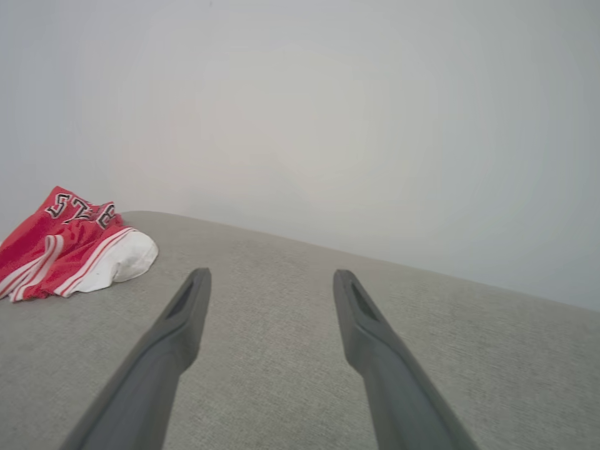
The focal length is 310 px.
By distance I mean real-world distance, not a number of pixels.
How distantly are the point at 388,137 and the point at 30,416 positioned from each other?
0.519m

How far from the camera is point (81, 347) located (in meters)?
0.267

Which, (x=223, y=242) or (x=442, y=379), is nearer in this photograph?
(x=442, y=379)

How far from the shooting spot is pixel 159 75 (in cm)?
58.1

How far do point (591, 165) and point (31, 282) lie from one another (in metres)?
0.705

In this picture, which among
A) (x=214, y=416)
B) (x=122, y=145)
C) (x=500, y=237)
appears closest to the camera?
(x=214, y=416)

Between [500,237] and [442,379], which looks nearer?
[442,379]

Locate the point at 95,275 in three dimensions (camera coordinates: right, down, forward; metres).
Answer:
(-0.244, 0.062, 0.347)

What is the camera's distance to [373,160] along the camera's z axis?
1.667 ft

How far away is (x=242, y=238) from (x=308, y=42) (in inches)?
12.10

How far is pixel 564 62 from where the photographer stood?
0.369 m

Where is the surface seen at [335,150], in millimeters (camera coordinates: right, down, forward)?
(58, -124, 523)

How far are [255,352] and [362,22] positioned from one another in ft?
1.420

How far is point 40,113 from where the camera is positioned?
72.3cm

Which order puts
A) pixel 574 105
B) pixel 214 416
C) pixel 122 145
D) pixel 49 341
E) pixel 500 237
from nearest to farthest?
pixel 214 416 → pixel 49 341 → pixel 574 105 → pixel 500 237 → pixel 122 145

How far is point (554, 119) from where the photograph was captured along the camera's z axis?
39.7cm

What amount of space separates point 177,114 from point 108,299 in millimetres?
419

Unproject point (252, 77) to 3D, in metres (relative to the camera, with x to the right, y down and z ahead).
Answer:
(-0.081, -0.250, 0.516)

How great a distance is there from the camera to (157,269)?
375 millimetres

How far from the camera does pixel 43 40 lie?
0.647 metres

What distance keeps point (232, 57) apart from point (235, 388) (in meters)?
0.501

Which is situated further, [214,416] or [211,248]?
[211,248]

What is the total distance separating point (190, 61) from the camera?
545mm
